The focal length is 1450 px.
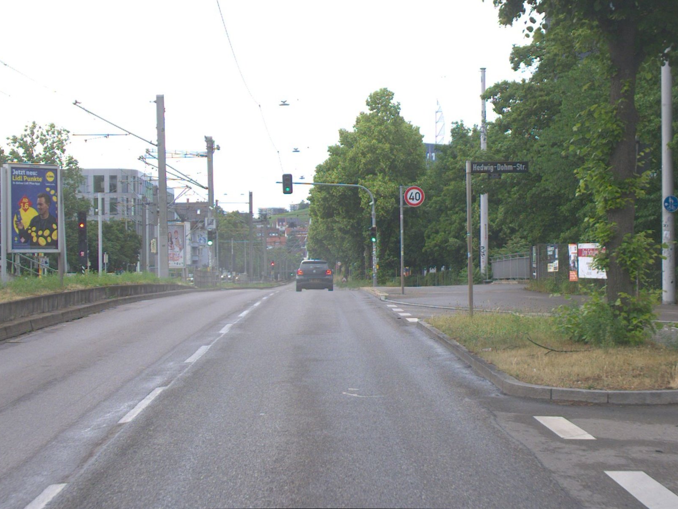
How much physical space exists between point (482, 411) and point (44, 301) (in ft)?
51.3

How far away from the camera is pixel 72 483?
8824mm

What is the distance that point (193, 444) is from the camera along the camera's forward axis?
10513mm

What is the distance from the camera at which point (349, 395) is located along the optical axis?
44.7ft

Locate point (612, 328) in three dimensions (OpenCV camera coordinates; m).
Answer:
(3.01, 0.81, 16.00)

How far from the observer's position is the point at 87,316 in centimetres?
2884

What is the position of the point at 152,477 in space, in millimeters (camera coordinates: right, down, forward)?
(-1170, 1390, 9095)

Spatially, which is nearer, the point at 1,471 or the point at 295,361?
the point at 1,471

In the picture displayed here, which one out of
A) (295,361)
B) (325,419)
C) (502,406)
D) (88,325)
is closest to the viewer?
(325,419)

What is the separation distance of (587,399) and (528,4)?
6282 millimetres

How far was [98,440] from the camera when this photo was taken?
34.9 ft

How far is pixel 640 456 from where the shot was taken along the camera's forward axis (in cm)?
999

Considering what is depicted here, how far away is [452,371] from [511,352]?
1.02 metres

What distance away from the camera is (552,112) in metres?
47.5

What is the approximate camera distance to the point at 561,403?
1320 centimetres

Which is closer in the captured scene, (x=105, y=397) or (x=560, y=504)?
(x=560, y=504)

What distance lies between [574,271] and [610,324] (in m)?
31.7

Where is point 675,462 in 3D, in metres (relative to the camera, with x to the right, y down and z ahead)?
(2.23, 1.37, 9.67)

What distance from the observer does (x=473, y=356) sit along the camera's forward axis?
58.5ft

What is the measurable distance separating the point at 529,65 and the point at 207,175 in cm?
2978

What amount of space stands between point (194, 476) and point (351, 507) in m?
1.44

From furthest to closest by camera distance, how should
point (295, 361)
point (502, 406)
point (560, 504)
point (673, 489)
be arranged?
point (295, 361), point (502, 406), point (673, 489), point (560, 504)

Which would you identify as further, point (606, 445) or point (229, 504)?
point (606, 445)
